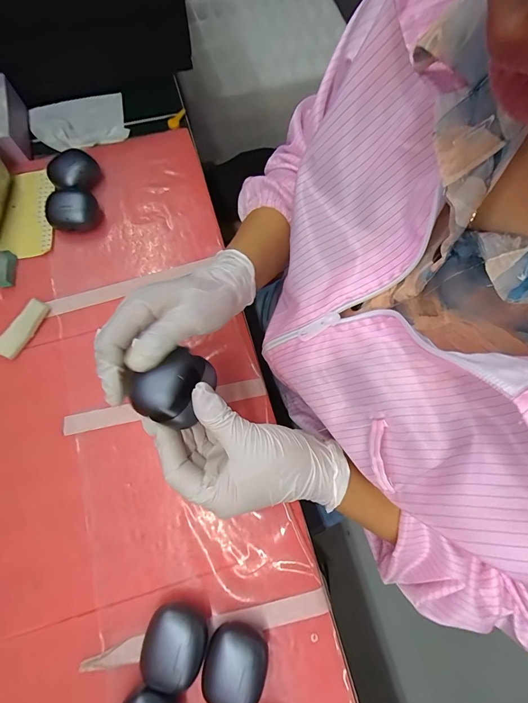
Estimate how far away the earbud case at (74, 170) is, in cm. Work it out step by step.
Opposite edges: (46, 172), (102, 172)
Physical size ≈ 6.9 cm
Apparent size = 102 - 46 = 56 px
Focal length ≈ 320 px
Distance = focal length * physical size / apparent size = 320 * 6.9 / 56 = 39.4 cm
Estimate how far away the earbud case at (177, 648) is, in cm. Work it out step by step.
Opposite edges: (174, 602), (175, 695)
Physical size ≈ 7.8 cm
Apparent size = sqrt((175 - 174)^2 + (695 - 602)^2) = 93 px
Distance = focal length * physical size / apparent size = 320 * 7.8 / 93 = 26.8 cm
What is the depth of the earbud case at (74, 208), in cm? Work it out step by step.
Opposite edges: (45, 213), (102, 213)
Physical size ≈ 6.8 cm
Apparent size = 102 - 45 = 57 px
Distance = focal length * physical size / apparent size = 320 * 6.8 / 57 = 38.2 cm
